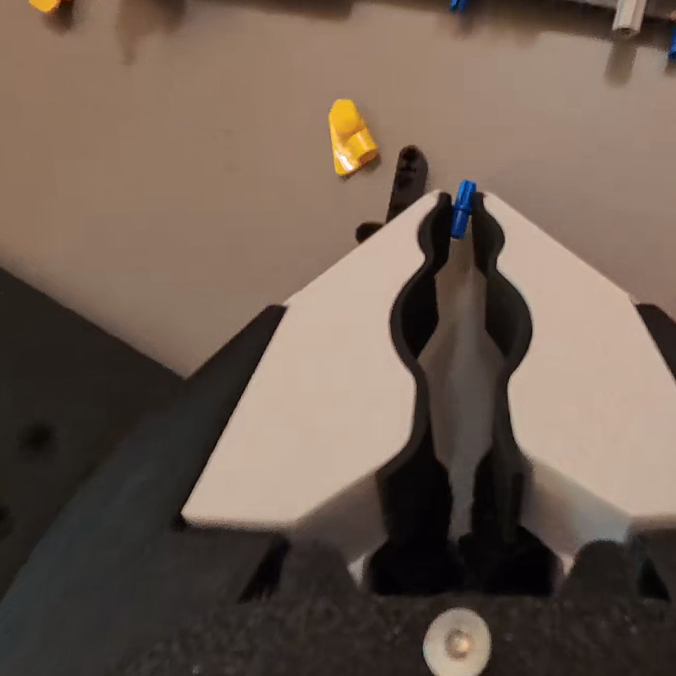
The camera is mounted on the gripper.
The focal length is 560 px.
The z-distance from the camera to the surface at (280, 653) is 5.6 cm.
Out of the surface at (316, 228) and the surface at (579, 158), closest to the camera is the surface at (579, 158).
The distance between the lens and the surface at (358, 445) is 7.6 cm.
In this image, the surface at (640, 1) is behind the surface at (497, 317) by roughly 2.1 cm.
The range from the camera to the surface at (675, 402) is 7.1 cm.
